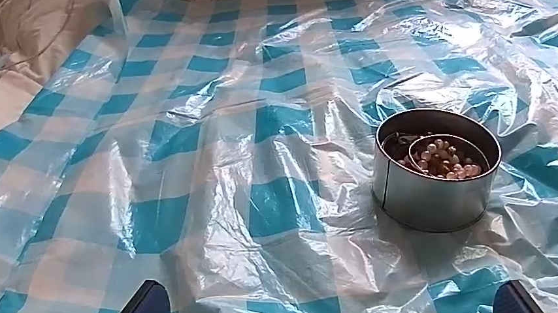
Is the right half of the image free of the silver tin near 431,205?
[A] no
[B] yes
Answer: A
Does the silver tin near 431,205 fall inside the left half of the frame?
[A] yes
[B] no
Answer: B
